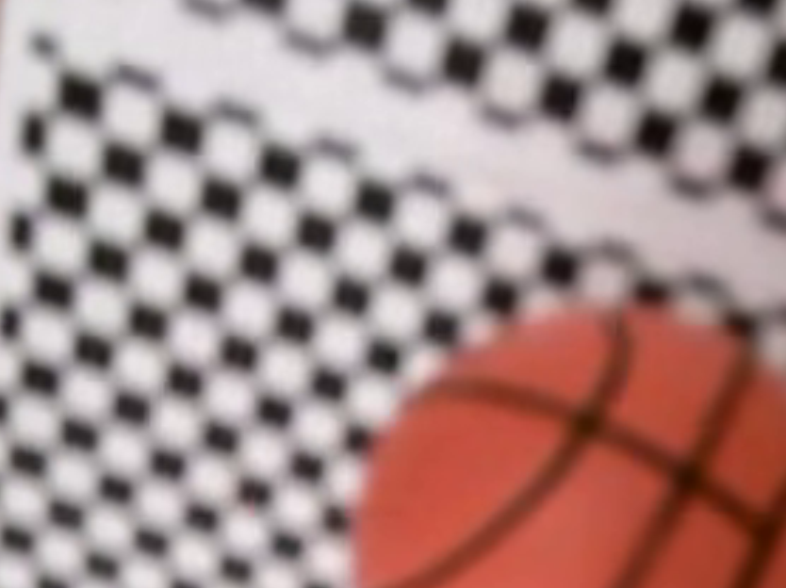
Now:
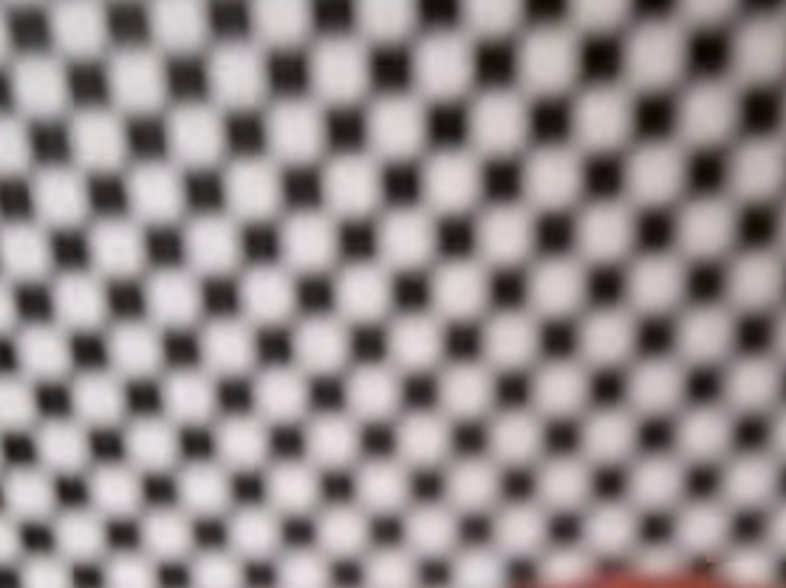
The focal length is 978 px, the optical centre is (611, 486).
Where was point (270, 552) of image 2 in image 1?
[755, 70]
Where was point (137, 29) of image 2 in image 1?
out of view
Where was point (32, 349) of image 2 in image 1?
out of view
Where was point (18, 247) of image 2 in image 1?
out of view
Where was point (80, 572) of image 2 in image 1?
[533, 10]
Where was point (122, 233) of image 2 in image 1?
out of view
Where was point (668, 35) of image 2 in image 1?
out of view
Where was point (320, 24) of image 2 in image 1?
out of view
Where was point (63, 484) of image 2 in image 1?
out of view
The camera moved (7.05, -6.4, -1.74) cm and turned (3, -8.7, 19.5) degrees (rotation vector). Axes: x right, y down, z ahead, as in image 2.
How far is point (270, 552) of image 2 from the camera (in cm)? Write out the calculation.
Same point in image 1: (755, 70)
Lens distortion: small
Without the rotation = (755, 70) rotated by (-3, 8.7, -19.5) degrees = (762, 71)
Disparity in x = 762 − 270 = 492 px
Pixels from centre = 762 − 611 = 151 px
Depth = (focal length × move right − pixels from centre × move ahead) ÷ disparity = (978 × 7.05 − 151 × (-1.74)) ÷ 492 = (6894.9 − (-262.74)) ÷ 492 = 7157.64 ÷ 492 = 14.5 cm
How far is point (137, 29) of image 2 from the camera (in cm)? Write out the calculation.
Same point in image 1: out of view, so can't triangulate
Depth ≈ 12.3 cm
